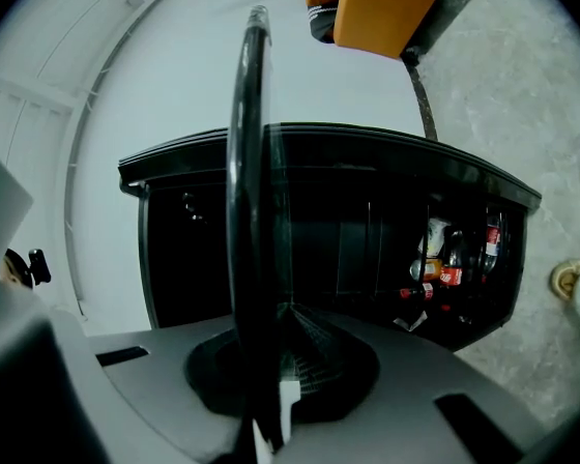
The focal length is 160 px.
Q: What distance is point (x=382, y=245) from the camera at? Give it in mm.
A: Around 485 millimetres.
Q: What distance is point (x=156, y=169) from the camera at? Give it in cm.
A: The camera is 18.6 centimetres from point (x=156, y=169).
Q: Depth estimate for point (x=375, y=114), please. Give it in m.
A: Depth: 0.438 metres.
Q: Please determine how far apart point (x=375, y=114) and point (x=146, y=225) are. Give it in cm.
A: 74.0 centimetres
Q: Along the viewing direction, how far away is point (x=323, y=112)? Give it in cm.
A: I'd say 45.4 centimetres.
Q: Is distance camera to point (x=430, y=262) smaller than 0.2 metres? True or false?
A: false
